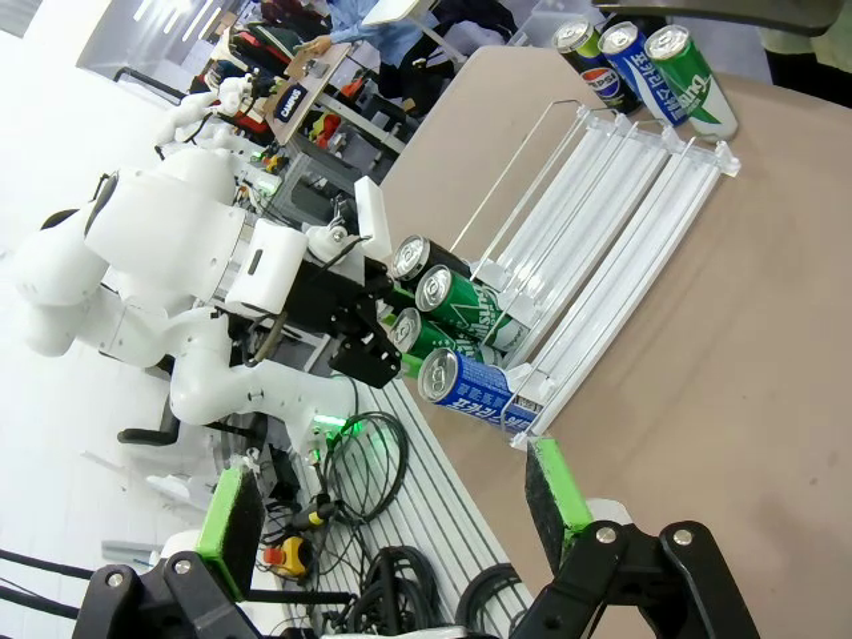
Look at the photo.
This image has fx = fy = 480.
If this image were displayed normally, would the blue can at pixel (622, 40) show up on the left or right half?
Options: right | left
right

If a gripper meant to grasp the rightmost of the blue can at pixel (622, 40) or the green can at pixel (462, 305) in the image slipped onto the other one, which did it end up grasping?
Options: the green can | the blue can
the green can

